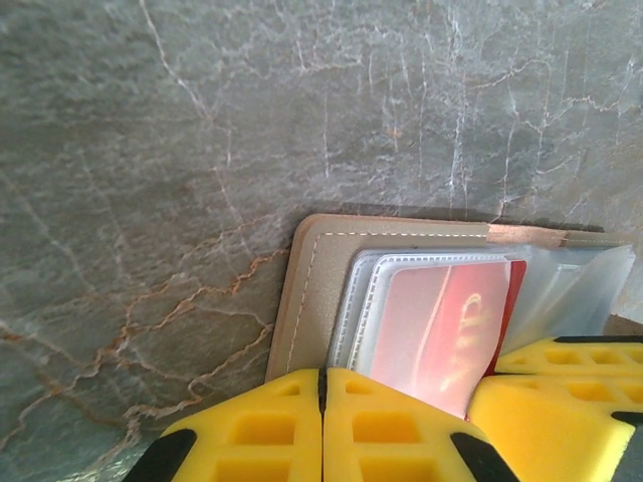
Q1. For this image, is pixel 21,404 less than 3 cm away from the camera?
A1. No

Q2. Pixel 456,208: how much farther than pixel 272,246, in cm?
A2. Around 2.6 cm

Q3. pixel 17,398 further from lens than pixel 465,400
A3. No

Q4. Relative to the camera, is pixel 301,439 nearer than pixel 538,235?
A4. Yes

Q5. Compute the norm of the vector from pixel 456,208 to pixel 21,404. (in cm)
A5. Around 9.9 cm

